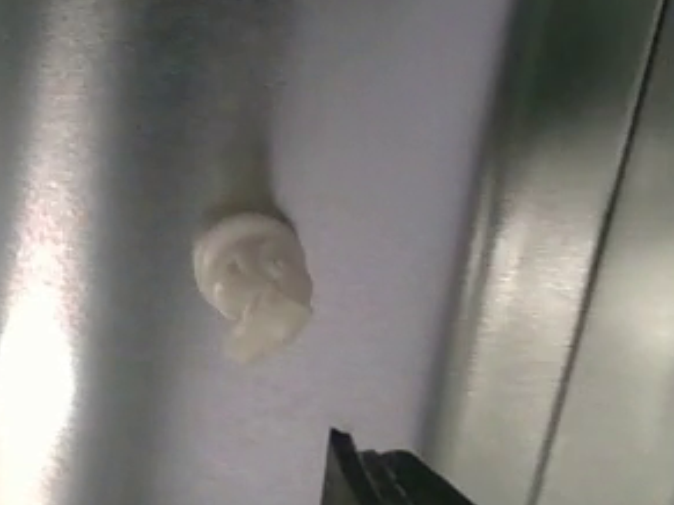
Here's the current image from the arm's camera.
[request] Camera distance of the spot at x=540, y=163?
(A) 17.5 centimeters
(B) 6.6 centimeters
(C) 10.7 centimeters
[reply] A
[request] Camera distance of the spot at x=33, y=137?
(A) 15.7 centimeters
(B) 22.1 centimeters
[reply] A
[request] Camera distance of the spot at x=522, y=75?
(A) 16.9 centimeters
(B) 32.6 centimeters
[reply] A
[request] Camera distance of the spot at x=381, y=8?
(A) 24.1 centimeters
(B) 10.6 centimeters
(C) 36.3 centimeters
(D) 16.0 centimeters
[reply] D
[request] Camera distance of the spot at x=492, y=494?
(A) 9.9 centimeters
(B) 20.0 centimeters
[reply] B
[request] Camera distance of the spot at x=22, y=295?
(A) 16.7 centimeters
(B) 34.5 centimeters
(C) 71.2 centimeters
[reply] A
